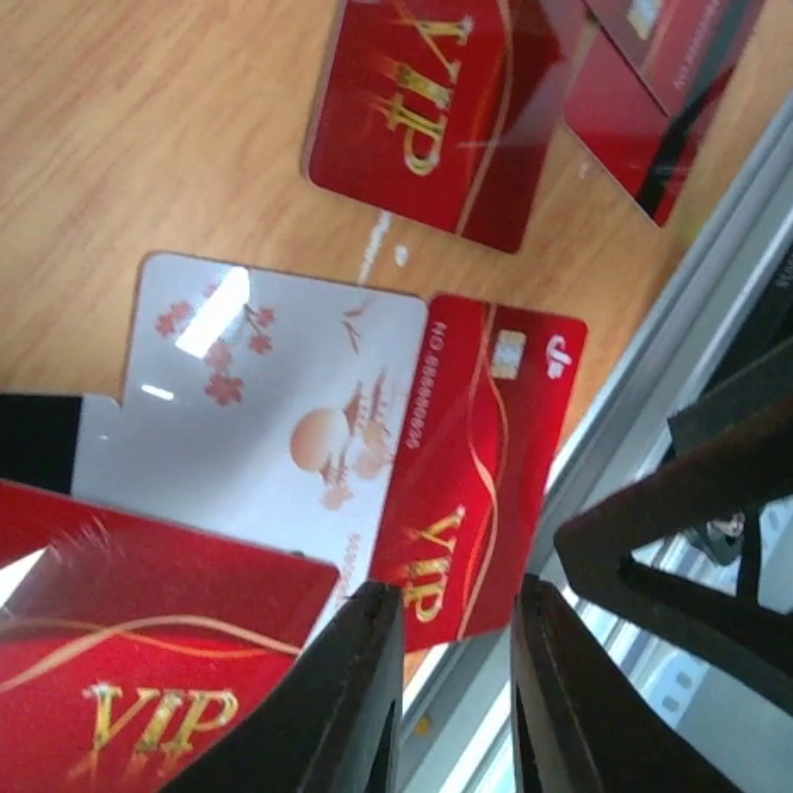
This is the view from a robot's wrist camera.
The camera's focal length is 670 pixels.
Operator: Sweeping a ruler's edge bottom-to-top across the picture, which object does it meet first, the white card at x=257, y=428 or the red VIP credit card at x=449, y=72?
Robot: the white card
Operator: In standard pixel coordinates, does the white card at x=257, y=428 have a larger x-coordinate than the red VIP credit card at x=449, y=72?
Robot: no
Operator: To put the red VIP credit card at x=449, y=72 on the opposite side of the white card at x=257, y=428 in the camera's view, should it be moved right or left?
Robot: left
